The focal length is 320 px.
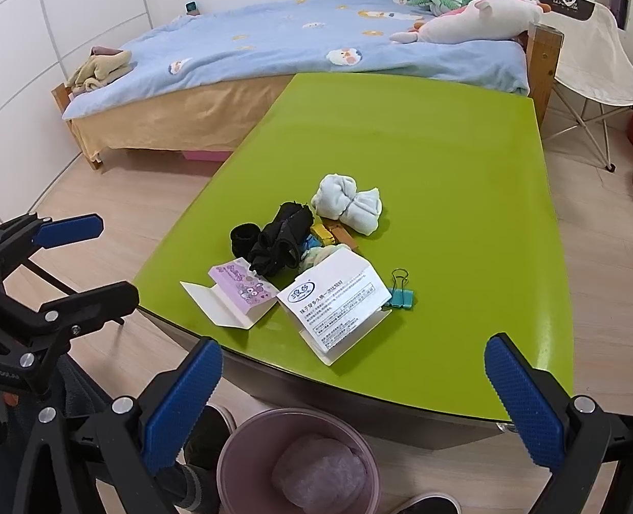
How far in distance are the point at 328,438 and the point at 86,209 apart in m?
1.394

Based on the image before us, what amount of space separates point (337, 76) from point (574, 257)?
771 millimetres

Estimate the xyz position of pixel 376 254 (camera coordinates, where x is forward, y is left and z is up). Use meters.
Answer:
(0.293, -0.056, 0.002)

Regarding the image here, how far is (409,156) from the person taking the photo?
381 millimetres

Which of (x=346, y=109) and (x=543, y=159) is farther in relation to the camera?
(x=346, y=109)

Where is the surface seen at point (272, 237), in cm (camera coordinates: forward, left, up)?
(26.2, 3.7, 1.7)

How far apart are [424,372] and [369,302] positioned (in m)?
0.071

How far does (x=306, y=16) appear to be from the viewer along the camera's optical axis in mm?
1072

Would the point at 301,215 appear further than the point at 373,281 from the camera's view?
Yes

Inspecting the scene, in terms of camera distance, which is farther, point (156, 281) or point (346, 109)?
point (346, 109)

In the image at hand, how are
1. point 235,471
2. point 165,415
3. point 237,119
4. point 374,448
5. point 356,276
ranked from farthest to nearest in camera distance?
point 237,119, point 374,448, point 235,471, point 356,276, point 165,415

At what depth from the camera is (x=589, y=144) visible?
940 mm

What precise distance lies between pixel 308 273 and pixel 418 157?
24.4 centimetres

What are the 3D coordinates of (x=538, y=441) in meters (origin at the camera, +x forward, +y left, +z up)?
(0.059, -0.058, -0.052)

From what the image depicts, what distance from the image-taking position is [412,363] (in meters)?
0.224

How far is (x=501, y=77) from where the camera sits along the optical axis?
18.29 inches

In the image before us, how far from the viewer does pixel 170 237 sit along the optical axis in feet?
1.175

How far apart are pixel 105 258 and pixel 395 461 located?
3.510 feet

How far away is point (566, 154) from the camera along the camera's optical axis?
912 mm

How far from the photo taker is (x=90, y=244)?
1.009 m

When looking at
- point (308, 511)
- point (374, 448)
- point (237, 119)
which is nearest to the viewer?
point (308, 511)

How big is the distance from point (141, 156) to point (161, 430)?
5.341ft

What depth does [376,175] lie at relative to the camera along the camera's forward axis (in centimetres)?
36.5
